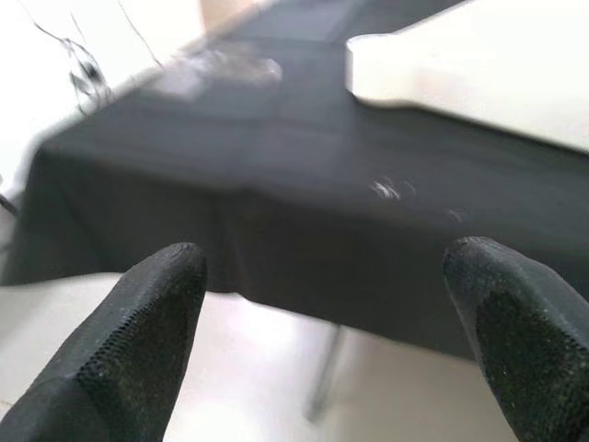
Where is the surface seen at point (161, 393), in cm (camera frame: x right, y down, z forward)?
(-2.6, 3.4, 7.2)

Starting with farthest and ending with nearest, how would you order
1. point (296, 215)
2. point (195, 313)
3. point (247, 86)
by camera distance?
point (247, 86) > point (296, 215) > point (195, 313)

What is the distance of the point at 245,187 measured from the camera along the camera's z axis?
0.851ft

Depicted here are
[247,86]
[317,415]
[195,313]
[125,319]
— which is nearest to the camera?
[125,319]

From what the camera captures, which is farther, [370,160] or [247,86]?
[247,86]

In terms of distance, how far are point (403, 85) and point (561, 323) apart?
286 millimetres

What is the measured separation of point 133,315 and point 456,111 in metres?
0.302

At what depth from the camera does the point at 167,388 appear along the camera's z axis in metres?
0.074

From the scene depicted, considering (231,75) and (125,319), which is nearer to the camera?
(125,319)

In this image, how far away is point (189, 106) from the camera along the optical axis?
342 millimetres

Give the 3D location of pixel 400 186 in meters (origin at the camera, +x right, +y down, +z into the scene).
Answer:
(0.069, -0.020, 0.250)

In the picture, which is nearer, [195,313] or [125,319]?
[125,319]

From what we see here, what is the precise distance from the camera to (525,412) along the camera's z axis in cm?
6.7

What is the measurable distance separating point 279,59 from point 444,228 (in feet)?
0.977

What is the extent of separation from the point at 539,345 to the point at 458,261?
0.029 meters

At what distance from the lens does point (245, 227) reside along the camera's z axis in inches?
10.80

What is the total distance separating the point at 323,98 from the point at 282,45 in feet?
0.535

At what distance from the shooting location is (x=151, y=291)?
71 millimetres

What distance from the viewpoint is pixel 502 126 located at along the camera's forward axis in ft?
0.949

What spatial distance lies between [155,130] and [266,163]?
107 millimetres

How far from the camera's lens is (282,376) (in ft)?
2.720

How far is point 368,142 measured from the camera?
0.290m

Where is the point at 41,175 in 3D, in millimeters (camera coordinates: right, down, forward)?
(-208, -34, 301)
